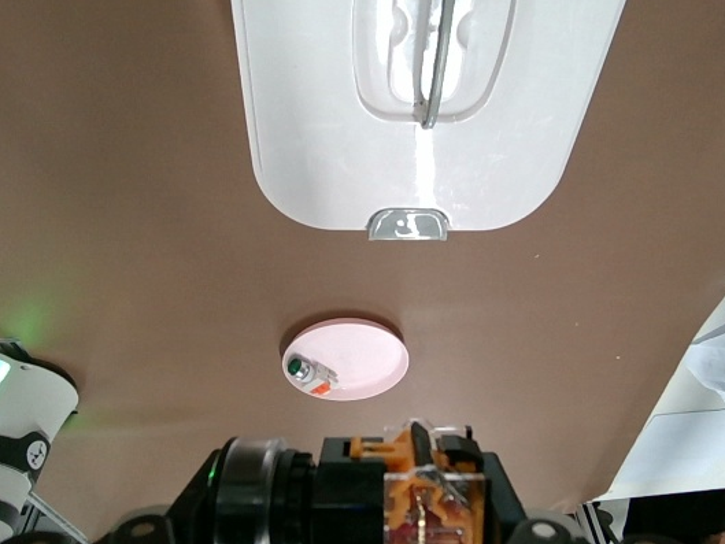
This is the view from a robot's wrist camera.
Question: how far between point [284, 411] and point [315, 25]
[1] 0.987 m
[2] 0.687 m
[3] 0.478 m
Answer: [2] 0.687 m

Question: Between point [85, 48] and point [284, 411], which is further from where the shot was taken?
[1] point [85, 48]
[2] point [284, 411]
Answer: [2] point [284, 411]

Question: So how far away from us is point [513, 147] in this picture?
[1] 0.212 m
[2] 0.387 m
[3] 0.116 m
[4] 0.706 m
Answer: [2] 0.387 m

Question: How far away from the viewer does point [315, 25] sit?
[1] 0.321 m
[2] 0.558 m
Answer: [1] 0.321 m

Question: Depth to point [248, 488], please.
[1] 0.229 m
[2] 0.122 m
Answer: [2] 0.122 m

